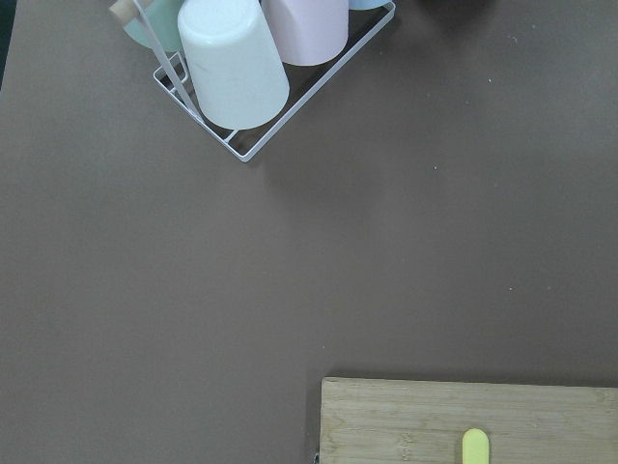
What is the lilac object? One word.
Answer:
Cup
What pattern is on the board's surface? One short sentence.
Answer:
It has fine, streaky wood-like grain lines.
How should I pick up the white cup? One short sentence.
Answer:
Grip it gently around its sides and lift it straight clear of the wire frame.
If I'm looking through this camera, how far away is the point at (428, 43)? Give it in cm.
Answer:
47
